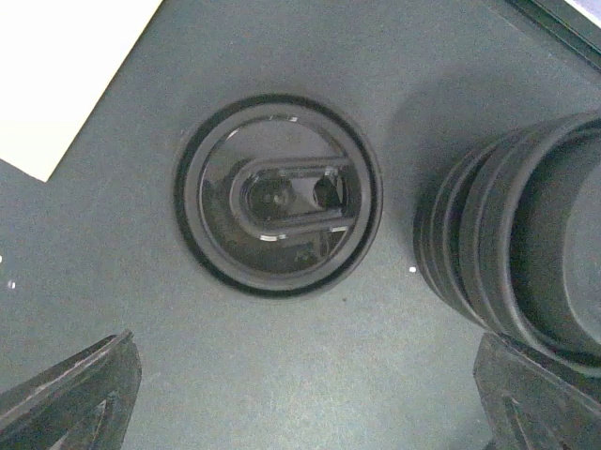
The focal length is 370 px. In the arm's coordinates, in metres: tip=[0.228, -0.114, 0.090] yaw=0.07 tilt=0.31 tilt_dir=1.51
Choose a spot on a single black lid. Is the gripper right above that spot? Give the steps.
Single black lid: at (278, 195)
Spot straight below the gripper: (300, 286)
Error right in the image ≈ -0.008 m
Error up in the image ≈ 0.038 m
Image right, in the arm's axes = (cos(yaw), sin(yaw)) = (cos(0.07), sin(0.07)) = (0.998, 0.070)
Image up, in the arm's axes = (-sin(yaw), cos(yaw)) = (-0.070, 0.998)
Move = error right × image right + error up × image up = -0.008 × (0.998, 0.070) + 0.038 × (-0.070, 0.998) = (-0.011, 0.037) m
Goal = tip + move = (0.228, -0.114) + (-0.011, 0.037) = (0.217, -0.077) m
Distance to move = √((-0.011)² + 0.037²) = 0.039 m
Lined up (within 0.02 m)? 0.039 ≥ 0.02, so no
